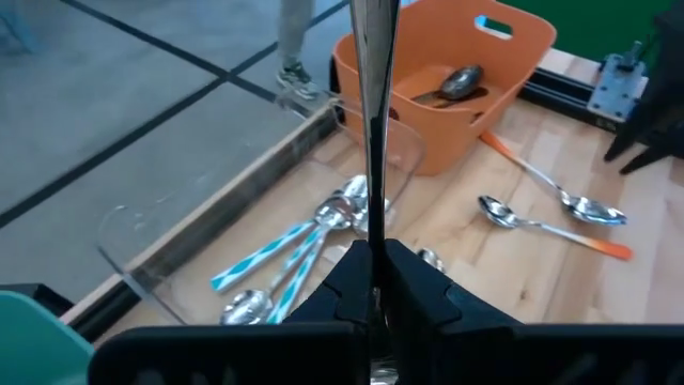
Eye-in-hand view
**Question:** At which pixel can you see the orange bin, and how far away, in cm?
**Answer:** (454, 82), 52.6 centimetres

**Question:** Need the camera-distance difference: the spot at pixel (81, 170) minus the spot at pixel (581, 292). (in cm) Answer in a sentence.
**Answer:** The depth of the spot at pixel (81, 170) exceeds that of the spot at pixel (581, 292) by 118.4 centimetres.

